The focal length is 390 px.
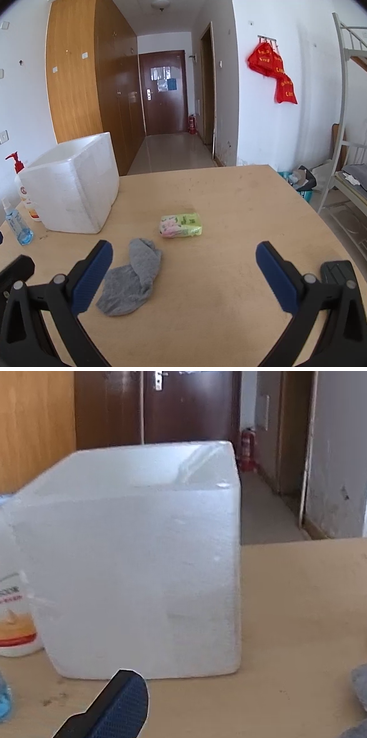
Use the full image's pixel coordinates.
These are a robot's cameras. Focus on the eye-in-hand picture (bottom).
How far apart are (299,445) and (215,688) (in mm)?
2859

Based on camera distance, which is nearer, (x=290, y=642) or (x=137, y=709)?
(x=137, y=709)

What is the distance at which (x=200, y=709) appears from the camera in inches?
11.06

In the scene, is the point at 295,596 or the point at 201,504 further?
the point at 295,596

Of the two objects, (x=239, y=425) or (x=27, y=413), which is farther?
(x=239, y=425)

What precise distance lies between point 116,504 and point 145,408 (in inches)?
151.44

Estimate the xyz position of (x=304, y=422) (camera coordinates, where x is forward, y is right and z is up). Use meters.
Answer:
(2.760, 0.892, 1.038)

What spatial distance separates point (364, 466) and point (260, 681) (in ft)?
4.999

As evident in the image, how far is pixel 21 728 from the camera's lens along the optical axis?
0.273 metres

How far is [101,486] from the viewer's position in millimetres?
400

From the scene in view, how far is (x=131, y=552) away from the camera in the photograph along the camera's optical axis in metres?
0.261

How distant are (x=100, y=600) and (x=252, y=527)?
2.309 m

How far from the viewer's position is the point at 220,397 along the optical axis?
374.5 cm

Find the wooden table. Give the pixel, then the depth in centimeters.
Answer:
(301,590), 41.6 centimeters

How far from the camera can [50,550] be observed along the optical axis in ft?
0.867

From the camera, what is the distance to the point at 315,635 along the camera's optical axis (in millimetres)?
342

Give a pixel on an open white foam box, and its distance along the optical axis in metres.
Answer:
(139,559), 0.263 metres

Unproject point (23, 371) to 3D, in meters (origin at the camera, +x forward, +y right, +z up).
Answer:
(1.392, -0.728, 0.737)

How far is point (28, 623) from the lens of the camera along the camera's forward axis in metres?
0.346
